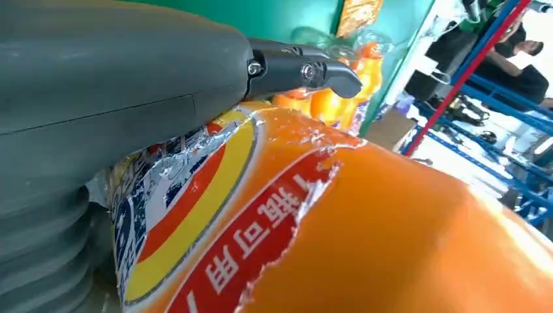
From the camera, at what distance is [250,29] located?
1.017ft
